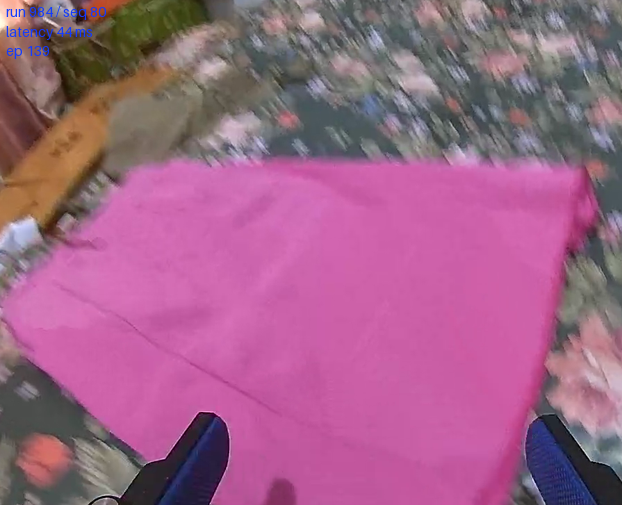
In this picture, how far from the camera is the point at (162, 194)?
327 millimeters.
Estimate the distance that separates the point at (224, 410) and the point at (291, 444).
33 millimeters.
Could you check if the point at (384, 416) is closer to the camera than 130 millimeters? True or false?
False.
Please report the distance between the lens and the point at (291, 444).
160 millimeters.
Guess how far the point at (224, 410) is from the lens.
171 millimeters.
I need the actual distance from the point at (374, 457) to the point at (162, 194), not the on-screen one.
258 millimeters.
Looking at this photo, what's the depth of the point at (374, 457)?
155 millimeters.
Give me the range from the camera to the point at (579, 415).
146 millimeters.
